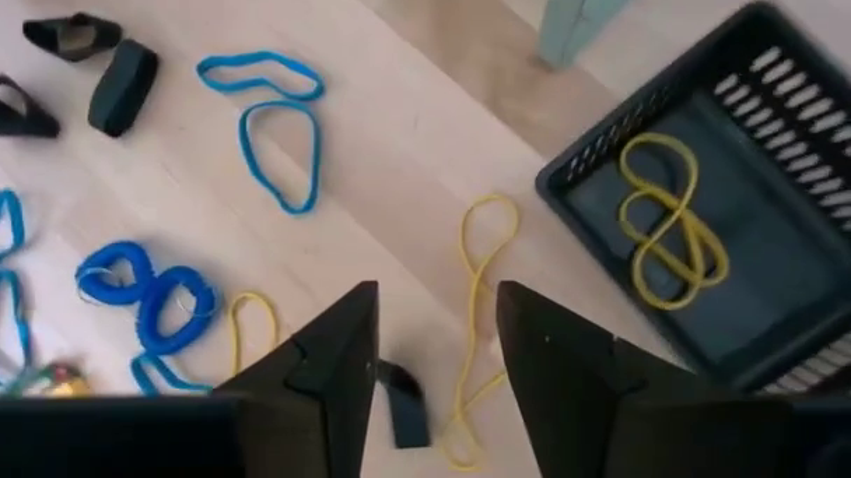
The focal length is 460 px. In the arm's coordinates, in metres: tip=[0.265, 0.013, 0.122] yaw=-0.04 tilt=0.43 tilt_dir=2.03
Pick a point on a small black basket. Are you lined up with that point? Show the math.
Small black basket: at (749, 98)
Where the gripper would land: (476, 262)
Offset right in the image ~ 0.122 m
Offset up in the image ~ 0.076 m
Image right, in the arm's axes = (cos(yaw), sin(yaw)) = (cos(-0.04), sin(-0.04)) = (0.999, -0.040)
Image up, in the arm's axes = (-sin(yaw), cos(yaw)) = (0.040, 0.999)
Move = offset right * image right + offset up * image up = 0.122 * (0.999, -0.040) + 0.076 * (0.040, 0.999) = (0.125, 0.071) m
Target = tip + move = (0.265, 0.013) + (0.125, 0.071) = (0.390, 0.084) m
Length of the move = sqrt(0.125**2 + 0.071**2) = 0.144 m
Lined up (within 0.02 m)? 0.144 >= 0.02, so no
